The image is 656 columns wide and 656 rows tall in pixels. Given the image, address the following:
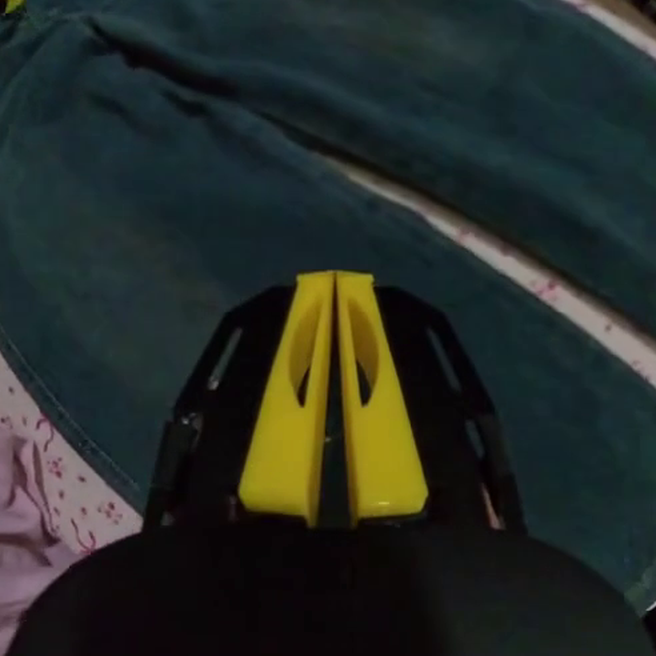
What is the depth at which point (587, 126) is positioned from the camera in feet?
0.68

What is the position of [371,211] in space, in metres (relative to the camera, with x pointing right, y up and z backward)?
(0.026, 0.070, -0.218)

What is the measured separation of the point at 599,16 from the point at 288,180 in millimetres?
353

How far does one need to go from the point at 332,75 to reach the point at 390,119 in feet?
0.18

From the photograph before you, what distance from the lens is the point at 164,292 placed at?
22.9cm

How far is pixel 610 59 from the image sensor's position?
0.662 ft

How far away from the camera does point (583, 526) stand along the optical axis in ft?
0.66

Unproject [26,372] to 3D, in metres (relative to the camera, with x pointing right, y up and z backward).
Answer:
(-0.241, -0.043, -0.243)

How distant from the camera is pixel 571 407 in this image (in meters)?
0.20

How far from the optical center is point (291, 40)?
23.0 centimetres

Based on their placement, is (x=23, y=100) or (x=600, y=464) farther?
(x=23, y=100)

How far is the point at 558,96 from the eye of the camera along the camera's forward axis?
0.692 feet

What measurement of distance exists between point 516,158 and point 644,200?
0.11 metres

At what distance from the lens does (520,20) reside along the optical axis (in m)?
0.21

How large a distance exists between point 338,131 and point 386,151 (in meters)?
0.04

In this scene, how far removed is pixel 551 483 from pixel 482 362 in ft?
0.31

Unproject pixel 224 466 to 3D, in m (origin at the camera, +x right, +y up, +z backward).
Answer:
(-0.020, -0.027, -0.069)

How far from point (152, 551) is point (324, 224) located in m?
0.20

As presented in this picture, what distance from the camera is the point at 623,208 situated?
0.20 meters
